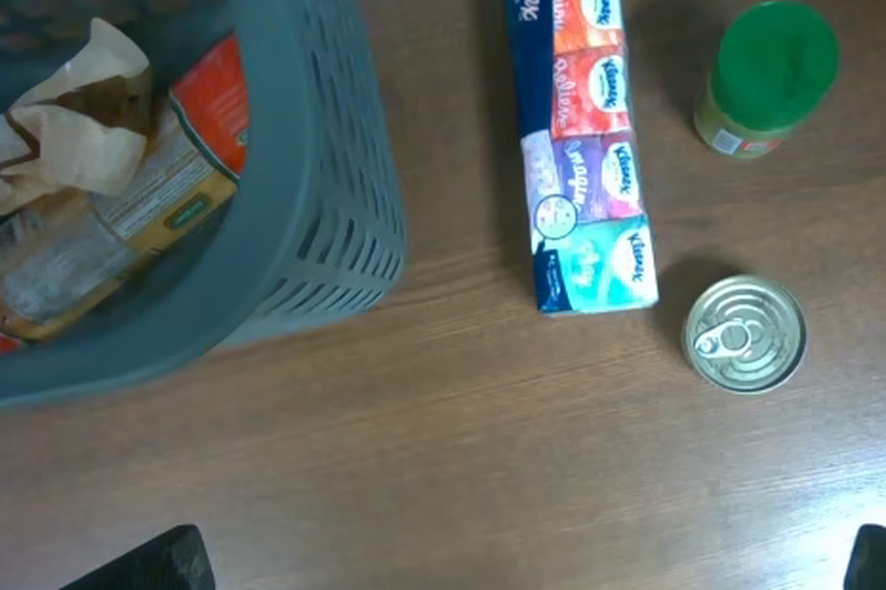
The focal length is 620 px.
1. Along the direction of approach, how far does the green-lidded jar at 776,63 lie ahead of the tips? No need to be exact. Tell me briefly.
Around 31 cm forward.
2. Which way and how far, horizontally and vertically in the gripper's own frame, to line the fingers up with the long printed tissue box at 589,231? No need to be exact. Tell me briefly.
You'd move 3 cm to the right and 3 cm down.
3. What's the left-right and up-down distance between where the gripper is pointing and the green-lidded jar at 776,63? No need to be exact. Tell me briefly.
Shift 14 cm to the right and 6 cm up.
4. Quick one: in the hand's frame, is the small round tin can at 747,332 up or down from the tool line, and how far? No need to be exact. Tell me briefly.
It's 9 cm down.
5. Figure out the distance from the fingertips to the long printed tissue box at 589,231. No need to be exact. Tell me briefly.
It measures 30 cm.
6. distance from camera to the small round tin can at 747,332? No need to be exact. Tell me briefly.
Close to 39 cm.
